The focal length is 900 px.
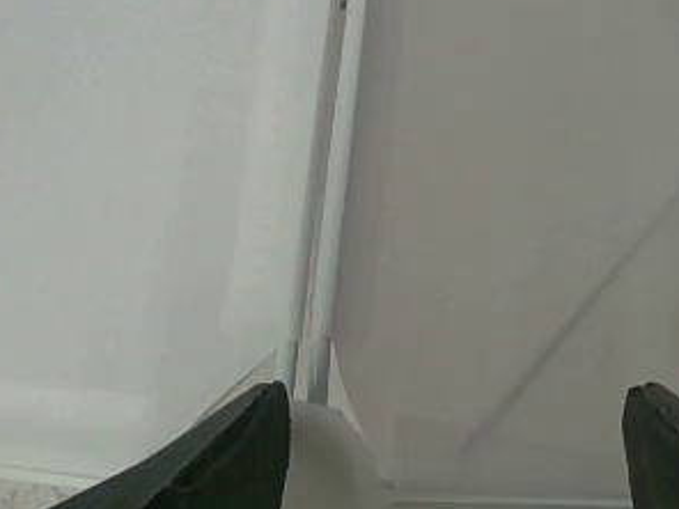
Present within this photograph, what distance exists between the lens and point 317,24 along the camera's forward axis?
177 millimetres

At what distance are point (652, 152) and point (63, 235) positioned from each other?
22.4cm

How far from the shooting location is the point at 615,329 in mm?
300

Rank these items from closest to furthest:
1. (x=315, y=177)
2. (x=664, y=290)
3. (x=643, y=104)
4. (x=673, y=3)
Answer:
(x=315, y=177) < (x=643, y=104) < (x=664, y=290) < (x=673, y=3)

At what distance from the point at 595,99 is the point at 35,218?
0.171 m

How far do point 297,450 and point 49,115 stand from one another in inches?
4.40

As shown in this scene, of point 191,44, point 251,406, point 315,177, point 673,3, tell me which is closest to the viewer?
point 251,406

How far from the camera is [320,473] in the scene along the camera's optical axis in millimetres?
146

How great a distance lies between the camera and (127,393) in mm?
182

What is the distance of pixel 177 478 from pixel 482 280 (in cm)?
12.6

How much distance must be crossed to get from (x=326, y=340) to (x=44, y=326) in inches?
2.80

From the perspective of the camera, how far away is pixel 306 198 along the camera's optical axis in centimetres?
16.9

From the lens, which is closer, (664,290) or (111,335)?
(111,335)

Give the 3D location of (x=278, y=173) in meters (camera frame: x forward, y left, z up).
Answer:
(0.174, 0.011, 0.015)

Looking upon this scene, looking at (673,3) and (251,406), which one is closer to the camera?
(251,406)

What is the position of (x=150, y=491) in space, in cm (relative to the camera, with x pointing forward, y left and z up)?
(9.8, 2.0, -2.5)

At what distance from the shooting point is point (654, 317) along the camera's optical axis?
338mm

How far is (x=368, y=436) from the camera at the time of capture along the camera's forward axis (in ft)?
0.557

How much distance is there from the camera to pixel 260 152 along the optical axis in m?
0.178

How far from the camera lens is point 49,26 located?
22.6 cm

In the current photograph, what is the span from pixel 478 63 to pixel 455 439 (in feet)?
0.290

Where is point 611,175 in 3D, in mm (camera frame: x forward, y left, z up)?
(295, -91, 27)

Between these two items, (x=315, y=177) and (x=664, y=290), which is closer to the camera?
(x=315, y=177)
